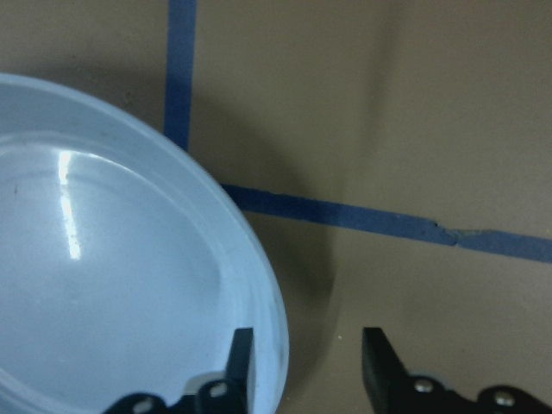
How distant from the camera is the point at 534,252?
15.7 centimetres

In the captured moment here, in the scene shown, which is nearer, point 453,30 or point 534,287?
point 453,30

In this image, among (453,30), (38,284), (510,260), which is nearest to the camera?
(453,30)

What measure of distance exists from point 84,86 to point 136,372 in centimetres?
13.2

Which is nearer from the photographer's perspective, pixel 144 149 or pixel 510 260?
pixel 144 149

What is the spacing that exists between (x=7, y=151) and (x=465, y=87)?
172 mm

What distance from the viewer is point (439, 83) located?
0.139m

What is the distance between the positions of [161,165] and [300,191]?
5.3cm

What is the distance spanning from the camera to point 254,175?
0.155 m

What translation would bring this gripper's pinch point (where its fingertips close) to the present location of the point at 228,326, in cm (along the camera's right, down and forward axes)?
(-3.3, -0.7, 1.1)

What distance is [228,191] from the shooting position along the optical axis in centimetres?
15.9

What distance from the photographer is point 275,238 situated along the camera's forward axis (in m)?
0.163

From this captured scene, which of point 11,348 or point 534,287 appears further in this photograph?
point 11,348

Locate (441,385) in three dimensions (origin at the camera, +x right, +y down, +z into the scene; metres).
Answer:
(0.046, 0.050, 0.112)

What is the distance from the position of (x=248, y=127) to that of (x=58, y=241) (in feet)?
0.320

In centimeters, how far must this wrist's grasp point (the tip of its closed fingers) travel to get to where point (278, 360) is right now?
1.4

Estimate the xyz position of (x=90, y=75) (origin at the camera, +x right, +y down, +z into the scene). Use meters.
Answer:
(-0.070, -0.049, 0.150)

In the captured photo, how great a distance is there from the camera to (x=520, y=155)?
0.145 meters

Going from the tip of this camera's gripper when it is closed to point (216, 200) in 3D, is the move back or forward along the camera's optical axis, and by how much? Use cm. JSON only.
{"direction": "back", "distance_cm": 2.9}

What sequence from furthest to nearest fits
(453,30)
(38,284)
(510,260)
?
(38,284) > (510,260) > (453,30)

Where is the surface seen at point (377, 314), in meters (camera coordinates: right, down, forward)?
(0.043, 0.046, 0.172)

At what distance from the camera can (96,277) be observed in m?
0.177

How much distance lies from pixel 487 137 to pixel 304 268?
8.5 centimetres

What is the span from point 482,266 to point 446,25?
3.65 inches

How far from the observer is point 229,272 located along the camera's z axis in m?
0.158

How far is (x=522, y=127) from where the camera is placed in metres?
0.141

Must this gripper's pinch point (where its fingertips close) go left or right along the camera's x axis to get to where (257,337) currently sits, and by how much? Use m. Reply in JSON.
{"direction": "left", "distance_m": 0.020}
